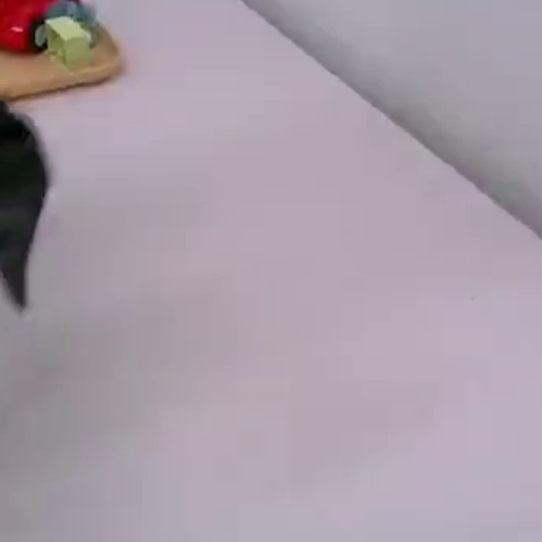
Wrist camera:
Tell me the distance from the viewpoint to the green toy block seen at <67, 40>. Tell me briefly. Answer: That's 464 millimetres.
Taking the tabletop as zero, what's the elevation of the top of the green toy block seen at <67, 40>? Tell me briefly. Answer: Its top is 35 millimetres up.
